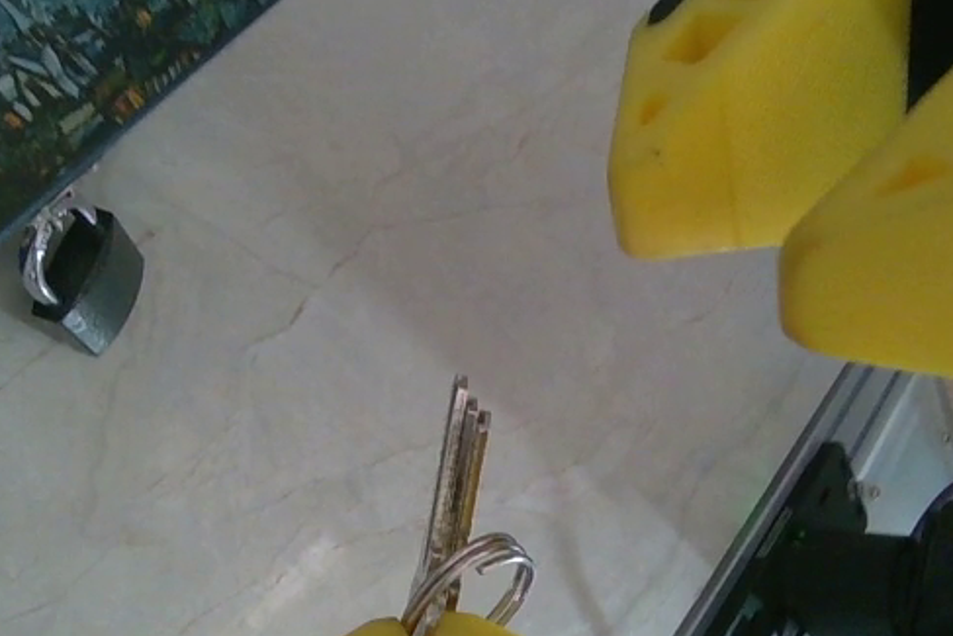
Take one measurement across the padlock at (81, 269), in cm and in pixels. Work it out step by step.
Actual span: about 3.0 cm
Edges: (47, 319), (117, 220)
Apparent span = sqrt((117 - 47)^2 + (319 - 220)^2) = 121 px
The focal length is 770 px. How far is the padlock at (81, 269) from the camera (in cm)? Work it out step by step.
Distance from the camera = focal length * actual span / apparent span = 770 * 3.0 / 121 = 19.1 cm
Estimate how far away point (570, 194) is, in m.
0.353
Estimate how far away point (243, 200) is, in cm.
24.8
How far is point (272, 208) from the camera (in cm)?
25.5
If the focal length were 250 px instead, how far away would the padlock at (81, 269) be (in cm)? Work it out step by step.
Distance from the camera = focal length * actual span / apparent span = 250 * 3.0 / 121 = 6.2 cm
